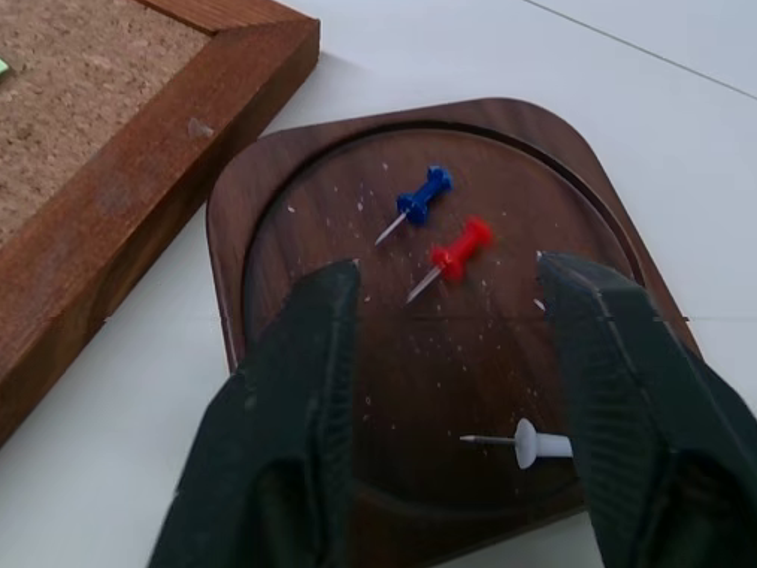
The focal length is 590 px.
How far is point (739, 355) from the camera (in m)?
0.13
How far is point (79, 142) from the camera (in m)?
0.12
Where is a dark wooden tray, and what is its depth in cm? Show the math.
Location: (457, 362)
Endpoints: (339, 123), (552, 519)
Apparent span = √((552 - 339)² + (519 - 123)²) = 450 px
Real span ≈ 9.0 cm
Depth = focal length × real span / apparent span = 590 × 9.0 / 450 = 11.8 cm
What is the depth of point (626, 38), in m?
0.18
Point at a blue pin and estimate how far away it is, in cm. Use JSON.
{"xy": [411, 205], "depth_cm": 12.7}
